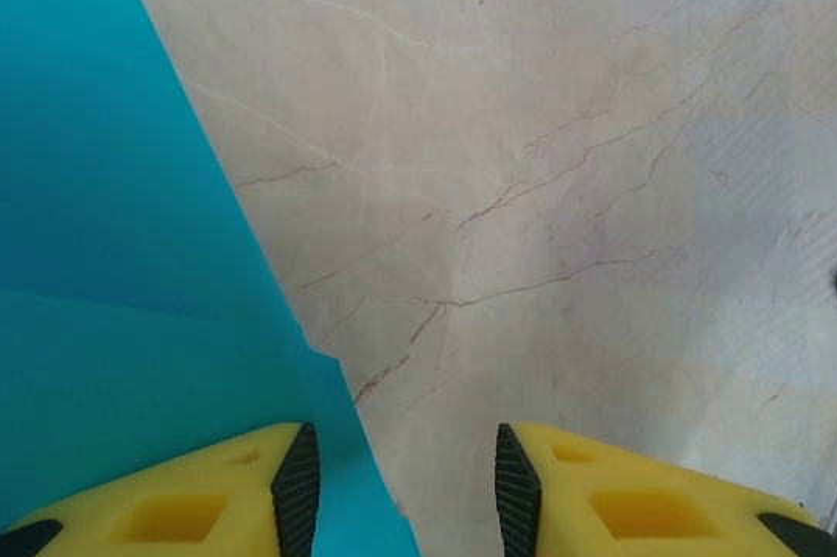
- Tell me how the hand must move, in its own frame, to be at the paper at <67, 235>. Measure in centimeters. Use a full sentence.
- Along the gripper's own axes, the paper at <67, 235> is offset from the fingertips by 4.1 centimetres left, 3.9 centimetres up and 0.3 centimetres back.
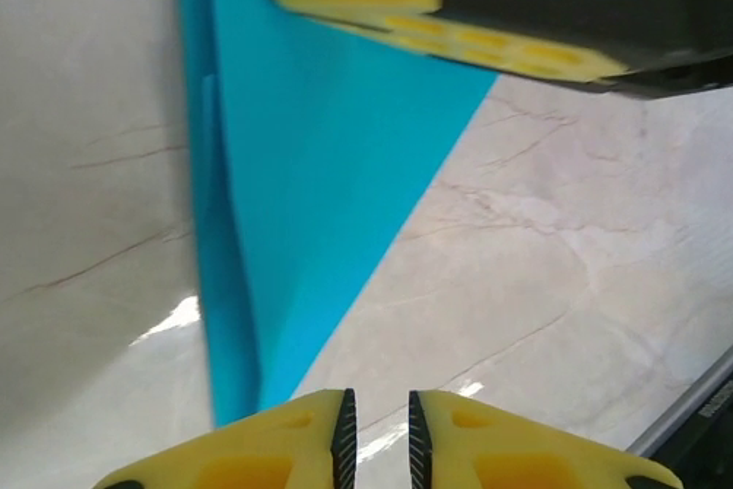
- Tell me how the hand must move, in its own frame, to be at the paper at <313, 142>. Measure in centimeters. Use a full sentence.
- Along the gripper's own axes, the paper at <313, 142> is offset from the fingertips by 1.4 centimetres left, 3.0 centimetres up and 4.7 centimetres forward.
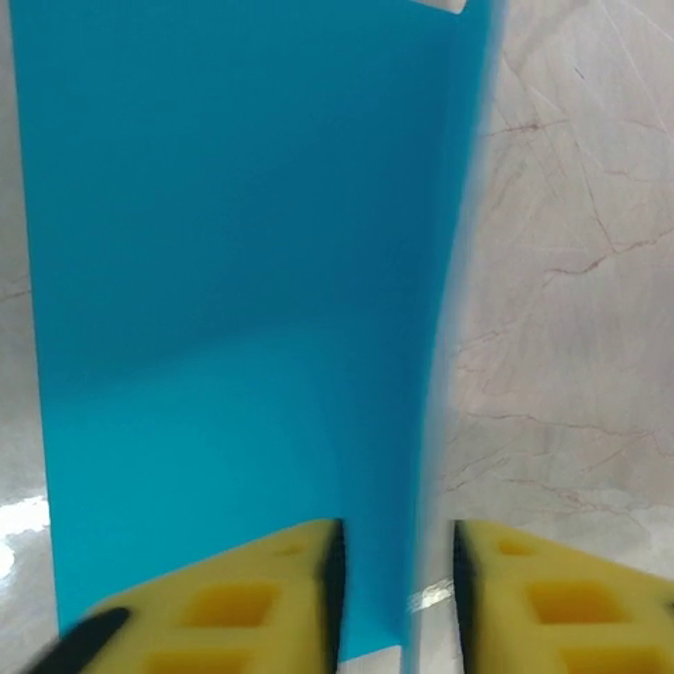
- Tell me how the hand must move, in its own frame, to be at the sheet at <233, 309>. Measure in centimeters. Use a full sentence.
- Along the gripper's own axes, the sheet at <233, 309> is offset from the fingertips by 3.8 centimetres left, 2.2 centimetres up and 5.2 centimetres forward.
